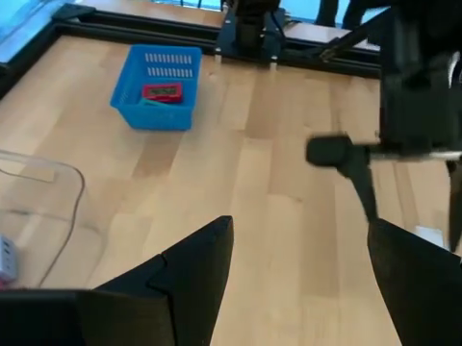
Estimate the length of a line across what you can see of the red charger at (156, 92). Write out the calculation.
Actual size ~ 6.1 cm
Edge pixels: (142, 92), (181, 92)
Size in pixels = 181 - 142 = 39 px
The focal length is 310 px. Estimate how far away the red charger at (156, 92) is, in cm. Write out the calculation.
Depth = focal length * actual size / size in pixels = 310 * 6.1 / 39 = 48.5 cm
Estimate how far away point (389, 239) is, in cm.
8.9
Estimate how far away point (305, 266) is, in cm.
37.3
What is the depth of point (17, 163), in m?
0.416
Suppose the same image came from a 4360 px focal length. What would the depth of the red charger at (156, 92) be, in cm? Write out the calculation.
Depth = focal length * actual size / size in pixels = 4360 * 6.1 / 39 = 681.9 cm
